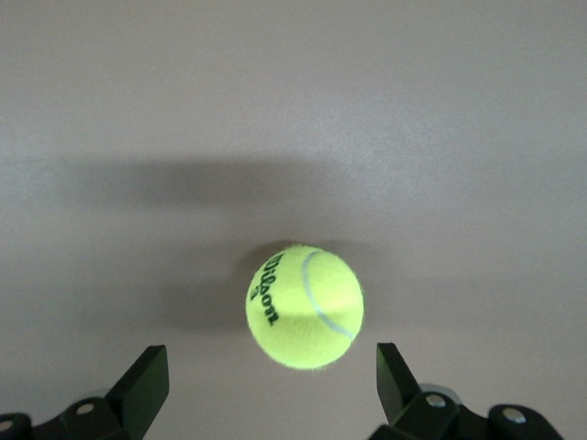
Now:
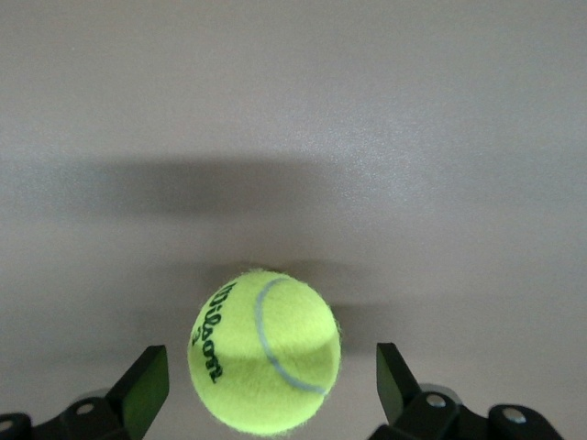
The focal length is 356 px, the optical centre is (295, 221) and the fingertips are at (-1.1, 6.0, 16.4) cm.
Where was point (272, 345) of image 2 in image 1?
[316, 297]
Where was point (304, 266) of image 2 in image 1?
[332, 244]
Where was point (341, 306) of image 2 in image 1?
[362, 279]
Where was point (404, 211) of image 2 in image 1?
[414, 201]
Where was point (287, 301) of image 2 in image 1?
[325, 266]
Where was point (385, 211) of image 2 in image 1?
[399, 201]
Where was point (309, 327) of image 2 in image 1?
[342, 286]
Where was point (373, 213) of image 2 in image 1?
[389, 202]
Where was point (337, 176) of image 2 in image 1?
[361, 172]
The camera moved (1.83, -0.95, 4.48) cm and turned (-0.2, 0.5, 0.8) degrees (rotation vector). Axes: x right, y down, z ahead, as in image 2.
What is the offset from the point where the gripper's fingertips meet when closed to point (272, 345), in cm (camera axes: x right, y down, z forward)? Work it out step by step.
In image 1: (316, 297)
Lens distortion: small
Corrected for the turn = (316, 297) rotated by (0.2, -0.5, -0.8) degrees = (314, 295)
Disparity in y = 295 - 345 = -50 px
Pixels from centre = 295 - 221 = 74 px
Depth = (focal length * move down - pixels from centre * move ahead) / disparity = (356 * (-0.95) - 74 * 4.48) / (-50) = (-338.2 - 331.52) / (-50) = -669.72 / (-50) = 13.4 cm
Right of the camera = (x - centre x) * depth / focal length = (272 - 295) * 13.4 / 356 = -0.9 cm
Down from the camera = (y - centre y) * depth / focal length = (345 - 221) * 13.4 / 356 = 4.7 cm
Offset = (right, down, depth) - fingertips = (-0.9, 4.7, 13.4) - (-1.1, 6.0, 16.4) = (0.2, -1.3, -3.0) cm
Would closing now pinch that exact spot? maybe
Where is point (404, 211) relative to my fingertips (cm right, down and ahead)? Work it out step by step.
In image 1: (414, 201)
Lens distortion: small
Corrected for the turn = (414, 201) rotated by (0.2, -0.5, -0.8) degrees = (410, 198)
Disparity in y = 198 - 211 = -13 px
Pixels from centre = 198 - 221 = -23 px
Depth = (focal length * move down - pixels from centre * move ahead) / disparity = (356 * (-0.95) - (-23) * 4.48) / (-13) = (-338.2 - (-103.04)) / (-13) = -235.16 / (-13) = 18.1 cm
Right of the camera = (x - centre x) * depth / focal length = (404 - 295) * 18.1 / 356 = 5.5 cm
Down from the camera = (y - centre y) * depth / focal length = (211 - 221) * 18.1 / 356 = -0.5 cm
Offset = (right, down, depth) - fingertips = (5.5, -0.5, 18.1) - (-1.1, 6.0, 16.4) = (6.6, -6.5, 1.7) cm
Would closing now pinch that exact spot? no
